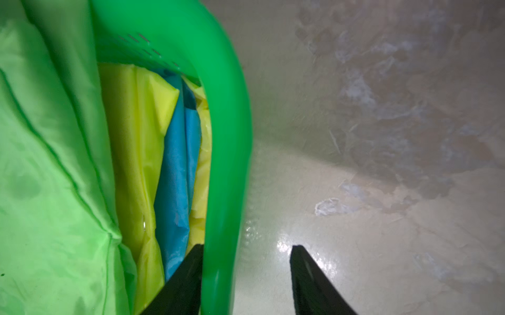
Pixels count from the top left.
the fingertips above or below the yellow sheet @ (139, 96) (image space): Below
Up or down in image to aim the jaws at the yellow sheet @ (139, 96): Up
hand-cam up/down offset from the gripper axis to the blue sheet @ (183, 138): Up: 38 mm
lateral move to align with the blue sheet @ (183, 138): Left: 53 mm
